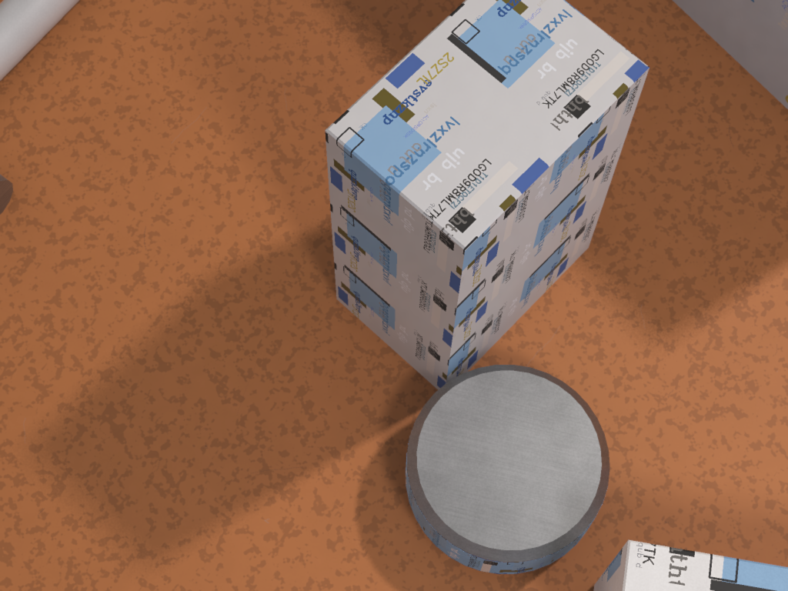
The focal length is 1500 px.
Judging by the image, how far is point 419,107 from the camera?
53.3cm

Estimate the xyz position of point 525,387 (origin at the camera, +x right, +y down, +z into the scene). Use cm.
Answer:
(5.6, 3.9, 63.6)

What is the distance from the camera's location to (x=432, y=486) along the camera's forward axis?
62.1 cm

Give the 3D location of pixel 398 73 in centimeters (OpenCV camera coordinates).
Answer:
(0.2, -7.9, 53.8)

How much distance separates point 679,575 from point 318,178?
26.4cm

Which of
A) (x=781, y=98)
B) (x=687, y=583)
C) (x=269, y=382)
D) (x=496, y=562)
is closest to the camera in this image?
(x=687, y=583)

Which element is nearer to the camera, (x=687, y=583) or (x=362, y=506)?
(x=687, y=583)

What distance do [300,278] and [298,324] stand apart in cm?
2.3

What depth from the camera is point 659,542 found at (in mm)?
649

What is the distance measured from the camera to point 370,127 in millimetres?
530

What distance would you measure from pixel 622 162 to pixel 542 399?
5.54 inches

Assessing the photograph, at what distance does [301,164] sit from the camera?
71.2cm

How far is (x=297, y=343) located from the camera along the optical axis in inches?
26.75

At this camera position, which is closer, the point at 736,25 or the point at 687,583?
the point at 687,583

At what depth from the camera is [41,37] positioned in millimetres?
723

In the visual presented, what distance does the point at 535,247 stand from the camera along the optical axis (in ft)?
1.980
